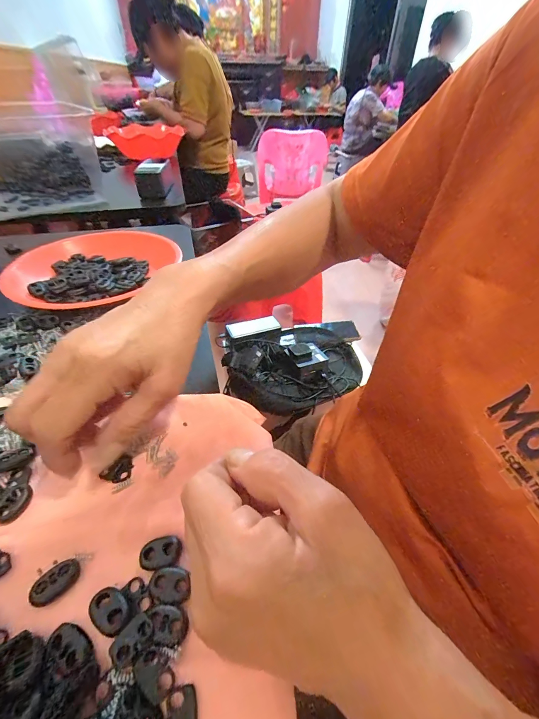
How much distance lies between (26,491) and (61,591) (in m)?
0.068

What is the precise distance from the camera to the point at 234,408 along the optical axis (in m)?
0.246

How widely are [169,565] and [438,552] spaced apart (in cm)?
19.1

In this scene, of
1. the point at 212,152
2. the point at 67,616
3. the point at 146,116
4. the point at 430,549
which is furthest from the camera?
the point at 146,116

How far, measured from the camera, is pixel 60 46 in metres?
1.330

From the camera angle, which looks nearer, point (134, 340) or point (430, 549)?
point (134, 340)

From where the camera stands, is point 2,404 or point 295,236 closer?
point 2,404

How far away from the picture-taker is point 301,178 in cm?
226.2

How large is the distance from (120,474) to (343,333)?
0.643 meters

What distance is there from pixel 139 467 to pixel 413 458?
0.226 meters

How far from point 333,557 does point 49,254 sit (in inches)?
18.60

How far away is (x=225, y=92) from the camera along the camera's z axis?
1.580 m

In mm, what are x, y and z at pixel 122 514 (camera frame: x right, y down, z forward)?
(-88, 93, 185)

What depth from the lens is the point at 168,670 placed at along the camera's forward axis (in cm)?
13.4

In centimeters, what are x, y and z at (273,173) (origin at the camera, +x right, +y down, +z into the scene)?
(2.6, -137.0, 227.4)

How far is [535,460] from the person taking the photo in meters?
0.156

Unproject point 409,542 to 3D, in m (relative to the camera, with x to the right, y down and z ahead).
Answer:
(0.108, 0.142, 0.240)

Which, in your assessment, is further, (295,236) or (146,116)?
(146,116)

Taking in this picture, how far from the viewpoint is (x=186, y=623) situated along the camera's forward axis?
147 millimetres

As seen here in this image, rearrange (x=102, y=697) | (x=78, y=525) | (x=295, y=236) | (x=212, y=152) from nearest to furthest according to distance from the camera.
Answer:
(x=102, y=697)
(x=78, y=525)
(x=295, y=236)
(x=212, y=152)

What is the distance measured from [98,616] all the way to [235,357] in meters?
0.539

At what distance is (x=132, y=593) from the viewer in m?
0.155

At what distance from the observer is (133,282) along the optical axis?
36.1 centimetres
